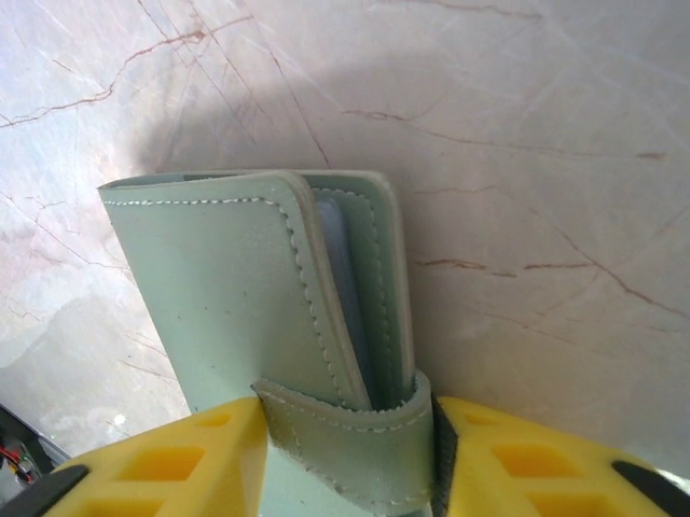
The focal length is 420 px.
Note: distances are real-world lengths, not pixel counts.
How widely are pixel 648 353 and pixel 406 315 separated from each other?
38 millimetres

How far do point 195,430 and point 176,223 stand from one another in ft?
0.13

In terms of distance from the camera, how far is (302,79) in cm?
7.6

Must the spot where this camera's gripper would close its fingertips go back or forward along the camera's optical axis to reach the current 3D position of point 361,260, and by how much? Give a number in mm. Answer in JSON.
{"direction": "back", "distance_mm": 19}

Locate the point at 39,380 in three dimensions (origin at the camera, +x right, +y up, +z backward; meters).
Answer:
(-0.189, -0.076, -0.263)

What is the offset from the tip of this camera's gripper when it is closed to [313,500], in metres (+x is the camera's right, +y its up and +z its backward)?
(-0.008, -0.021, -0.005)

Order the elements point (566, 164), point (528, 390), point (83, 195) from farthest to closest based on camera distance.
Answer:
point (83, 195) > point (528, 390) > point (566, 164)

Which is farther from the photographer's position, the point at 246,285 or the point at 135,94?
the point at 135,94

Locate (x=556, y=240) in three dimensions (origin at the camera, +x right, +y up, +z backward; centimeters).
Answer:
(3.4, 0.3, -6.6)

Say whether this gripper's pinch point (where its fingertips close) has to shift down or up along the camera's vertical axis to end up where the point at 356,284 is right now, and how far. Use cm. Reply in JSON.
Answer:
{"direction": "up", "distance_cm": 3.1}

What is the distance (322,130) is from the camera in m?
0.08

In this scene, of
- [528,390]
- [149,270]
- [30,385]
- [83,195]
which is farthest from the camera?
[30,385]

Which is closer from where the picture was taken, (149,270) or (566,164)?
(566,164)

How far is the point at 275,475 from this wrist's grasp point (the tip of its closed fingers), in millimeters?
29

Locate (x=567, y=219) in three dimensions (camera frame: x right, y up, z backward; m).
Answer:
(0.034, 0.006, -0.064)

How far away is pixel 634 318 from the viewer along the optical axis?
0.214 ft

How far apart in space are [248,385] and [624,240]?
0.08 m

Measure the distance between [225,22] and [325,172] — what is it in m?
0.04

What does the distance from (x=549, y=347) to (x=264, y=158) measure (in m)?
0.07

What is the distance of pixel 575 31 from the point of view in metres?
0.05

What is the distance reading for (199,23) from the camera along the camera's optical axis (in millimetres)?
81

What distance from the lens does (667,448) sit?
0.07 metres

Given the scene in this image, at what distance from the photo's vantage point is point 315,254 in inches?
2.57

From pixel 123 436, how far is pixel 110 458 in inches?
7.62

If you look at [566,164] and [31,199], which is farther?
[31,199]

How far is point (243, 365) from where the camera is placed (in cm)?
9.3

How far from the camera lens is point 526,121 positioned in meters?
0.06
